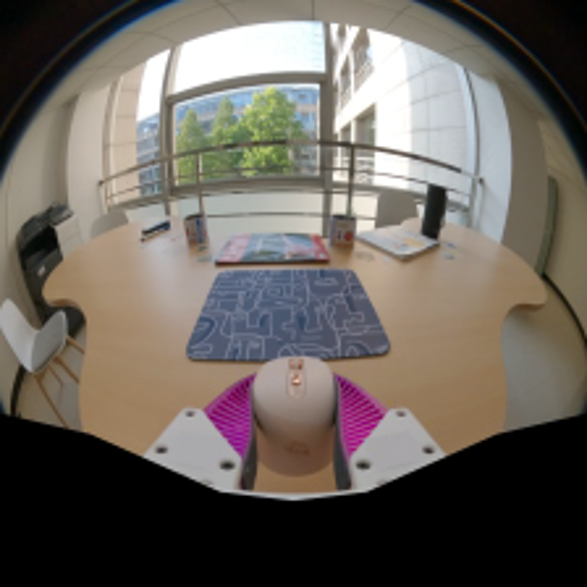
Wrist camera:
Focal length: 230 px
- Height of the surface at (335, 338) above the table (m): 0.00
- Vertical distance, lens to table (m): 0.25
